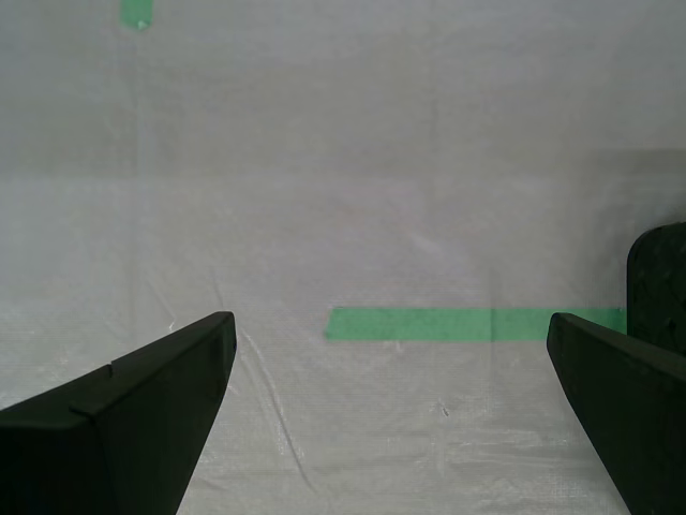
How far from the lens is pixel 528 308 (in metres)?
0.24

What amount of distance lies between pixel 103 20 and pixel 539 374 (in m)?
0.33

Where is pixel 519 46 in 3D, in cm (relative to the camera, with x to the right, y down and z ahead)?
(9.8, -12.6, 24.3)

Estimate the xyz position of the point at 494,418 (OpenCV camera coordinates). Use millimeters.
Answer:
(82, 91, 241)

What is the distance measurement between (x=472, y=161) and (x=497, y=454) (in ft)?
0.56

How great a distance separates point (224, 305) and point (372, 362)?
9.1 cm

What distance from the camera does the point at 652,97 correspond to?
24.4 centimetres

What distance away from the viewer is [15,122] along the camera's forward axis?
243 millimetres

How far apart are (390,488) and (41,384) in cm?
21.0

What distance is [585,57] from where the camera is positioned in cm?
24.4

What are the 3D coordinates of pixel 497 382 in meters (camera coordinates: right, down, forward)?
(0.084, 0.070, 0.241)

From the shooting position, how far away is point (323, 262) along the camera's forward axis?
0.791 ft

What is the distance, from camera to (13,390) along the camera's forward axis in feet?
0.79

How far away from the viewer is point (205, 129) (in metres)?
0.24

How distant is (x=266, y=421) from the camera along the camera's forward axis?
24.0 centimetres

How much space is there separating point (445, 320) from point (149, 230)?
17.8cm

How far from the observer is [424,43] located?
9.56 inches

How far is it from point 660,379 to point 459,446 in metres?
0.19
